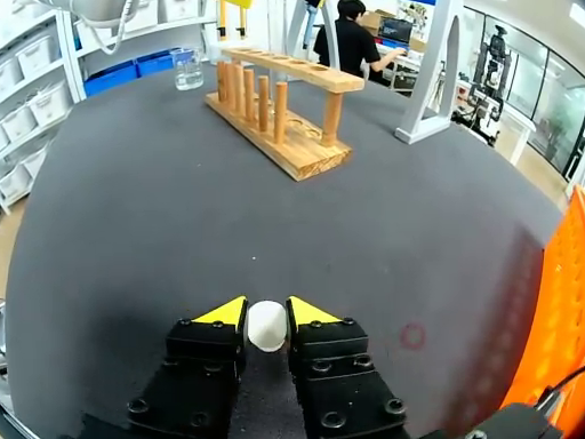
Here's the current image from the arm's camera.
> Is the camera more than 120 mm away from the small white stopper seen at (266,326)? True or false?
False.
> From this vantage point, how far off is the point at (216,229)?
Around 168 mm.
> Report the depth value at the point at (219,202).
I'd say 186 mm.
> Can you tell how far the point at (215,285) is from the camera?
Roughly 138 mm from the viewpoint.
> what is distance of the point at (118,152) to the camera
Its depth is about 237 mm.
